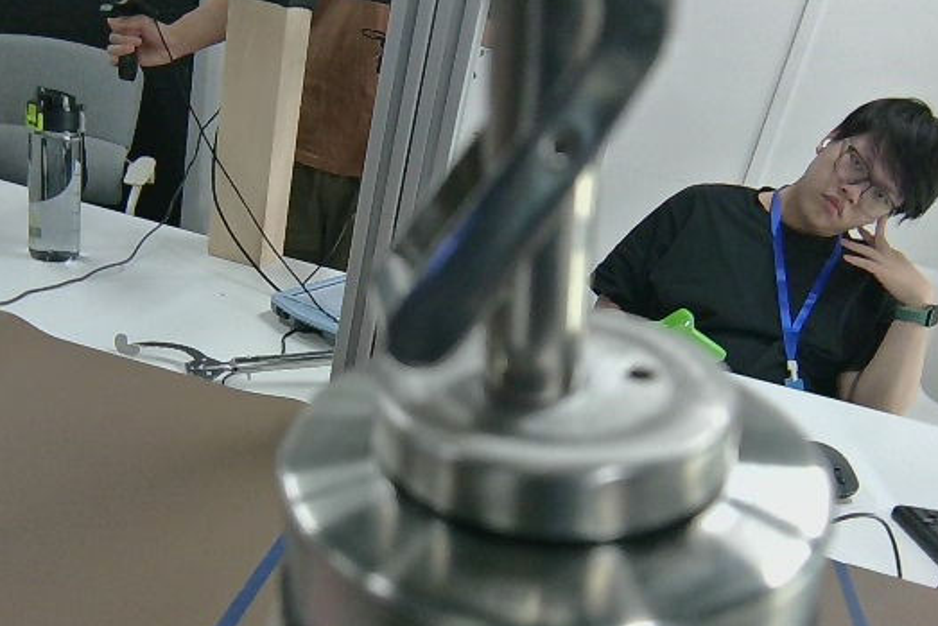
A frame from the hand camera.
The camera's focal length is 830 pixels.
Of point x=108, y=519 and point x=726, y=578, point x=726, y=578 is higher.
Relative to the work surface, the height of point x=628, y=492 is 274 millimetres.
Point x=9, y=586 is 0 millimetres above the work surface.
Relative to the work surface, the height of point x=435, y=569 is 257 millimetres.
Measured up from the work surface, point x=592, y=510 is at 271 millimetres.
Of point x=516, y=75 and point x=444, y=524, point x=444, y=524 is lower.
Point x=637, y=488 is 275 millimetres above the work surface.
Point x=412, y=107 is 273 millimetres above the work surface.
